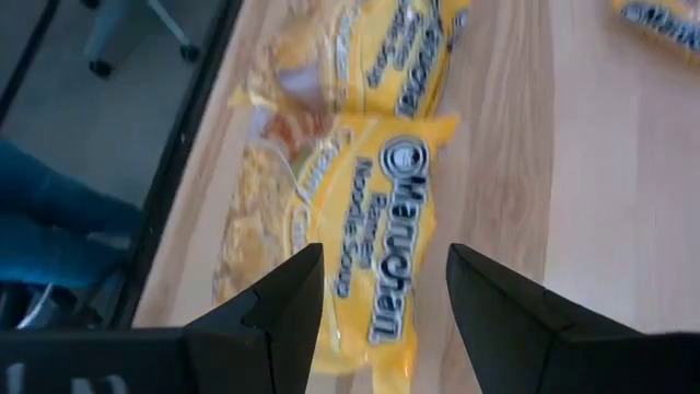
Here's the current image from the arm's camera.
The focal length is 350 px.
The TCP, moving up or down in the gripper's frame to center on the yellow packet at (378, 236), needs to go 2.1 cm down.
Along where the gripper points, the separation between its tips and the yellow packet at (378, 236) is 5.9 cm.
